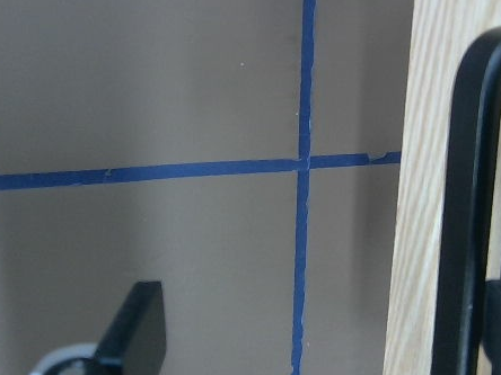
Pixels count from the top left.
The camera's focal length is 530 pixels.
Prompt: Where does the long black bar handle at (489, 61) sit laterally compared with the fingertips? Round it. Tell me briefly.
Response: 4 cm right.

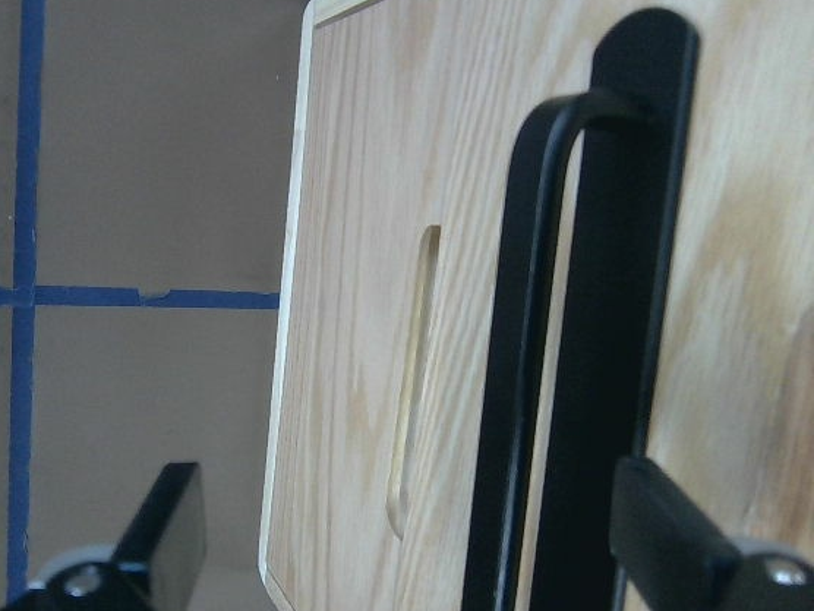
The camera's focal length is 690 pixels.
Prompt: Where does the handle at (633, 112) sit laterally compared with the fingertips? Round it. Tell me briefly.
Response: 5 cm right.

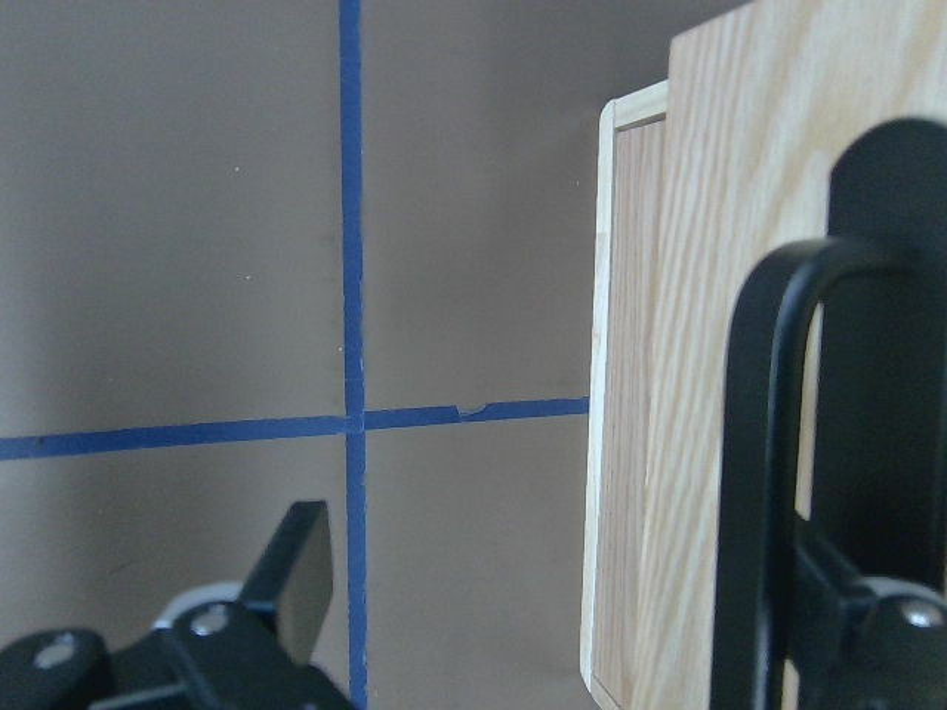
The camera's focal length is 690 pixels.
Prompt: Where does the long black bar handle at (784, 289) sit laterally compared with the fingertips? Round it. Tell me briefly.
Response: 4 cm right.

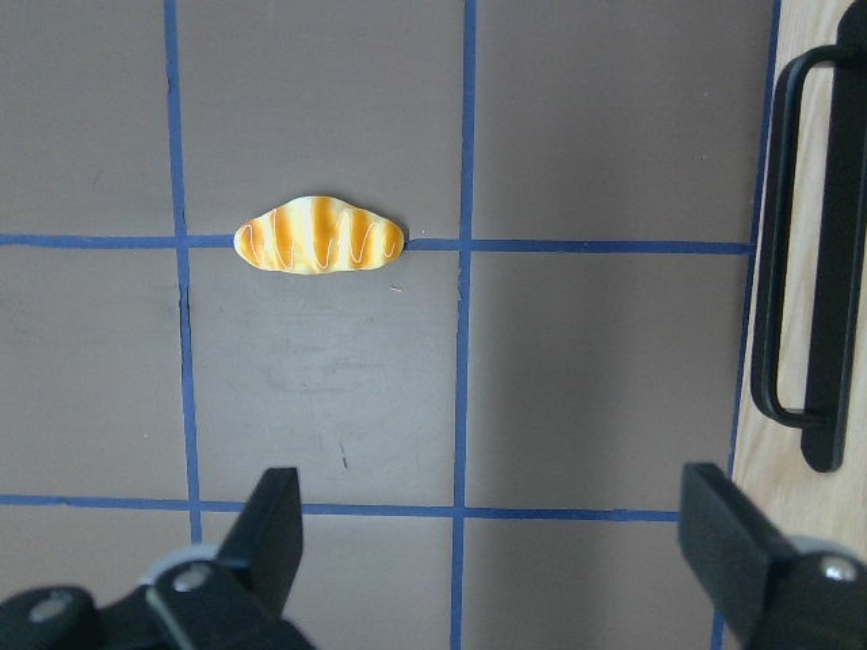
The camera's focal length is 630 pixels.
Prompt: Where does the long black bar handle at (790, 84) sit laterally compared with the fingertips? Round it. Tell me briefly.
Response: 17 cm right.

